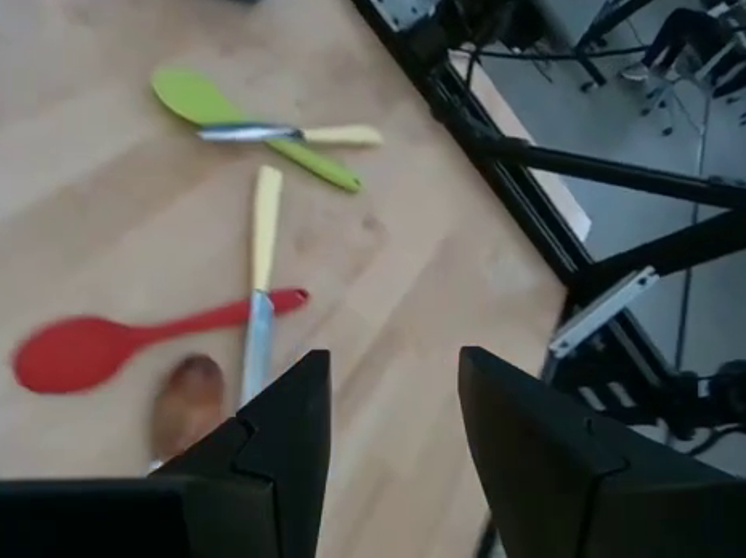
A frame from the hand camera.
Prompt: How far above or below the gripper's pointing line does the wooden spoon at 193,401 sit in the in-hand camera, in inches? Roughly is fine. Tell me briefly.
Response: Shift 5 in down to line up.

Prompt: How much more forward travel do the fingers need to be level with the red spoon at 89,350, in inches? Roughly is fine. Tell me briefly.
Response: Looks like 7 in.

Prompt: left or right for the wooden spoon at 193,401
Tell me briefly.
Response: Left, judging by the image.

Prompt: Please say distance from gripper finger tip until the green spoon at 210,105. In inches, please. Roughly is fine. Tell me briefly.
Response: approx 14 in

Prompt: What's the approach-axis offset to the wooden spoon at 193,401 from the fingertips, in inches? Roughly is fine. Tell me briefly.
Response: 7 in or so.

Prompt: Checking alignment with the red spoon at 89,350: does the arm go left or right? Tell me briefly.
Response: Left, that's it.

